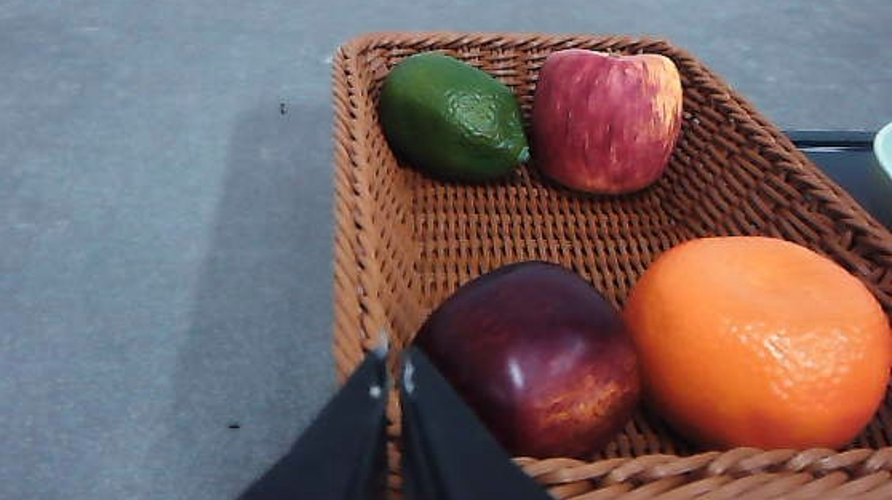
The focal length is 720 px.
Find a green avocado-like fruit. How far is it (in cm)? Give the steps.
Location: (449, 117)
Edges: (383, 86), (526, 158)
Apparent size = sqrt((526 - 383)^2 + (158 - 86)^2) = 160 px
True size: about 8.1 cm
Depth = focal length * true size / apparent size = 720 * 8.1 / 160 = 36.5 cm
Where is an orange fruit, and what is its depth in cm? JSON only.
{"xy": [766, 345], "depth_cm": 20.6}
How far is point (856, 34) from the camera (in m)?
0.629
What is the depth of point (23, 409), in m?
0.258
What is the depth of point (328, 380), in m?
0.276
